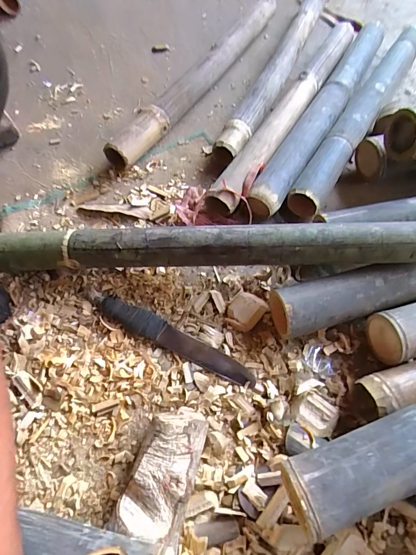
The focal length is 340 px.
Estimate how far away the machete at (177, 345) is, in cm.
50.1
